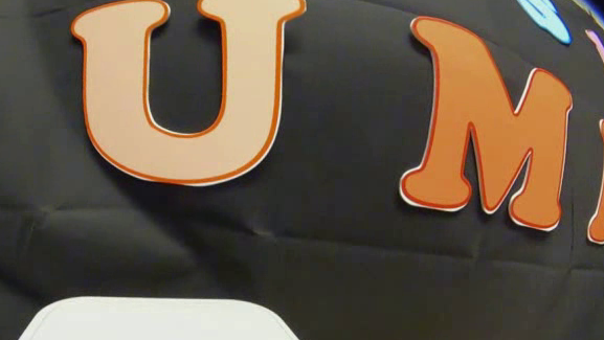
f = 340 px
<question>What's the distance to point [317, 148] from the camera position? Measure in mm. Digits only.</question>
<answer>451</answer>
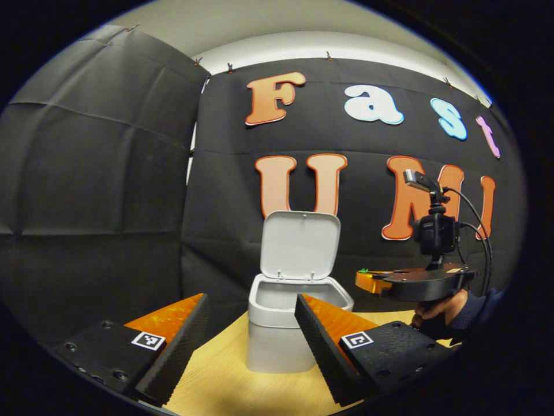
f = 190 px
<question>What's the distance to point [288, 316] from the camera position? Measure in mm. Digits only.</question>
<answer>289</answer>
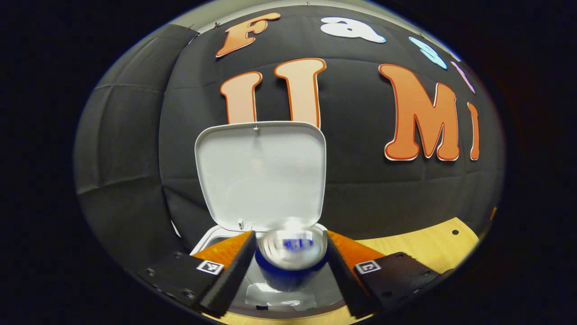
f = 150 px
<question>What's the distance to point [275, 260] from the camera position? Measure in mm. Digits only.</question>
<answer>93</answer>
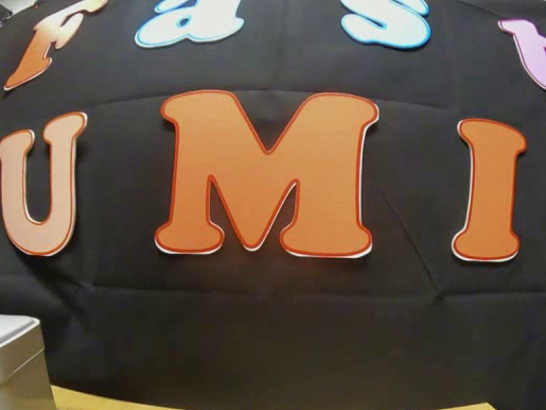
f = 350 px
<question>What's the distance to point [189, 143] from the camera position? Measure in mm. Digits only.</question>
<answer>548</answer>
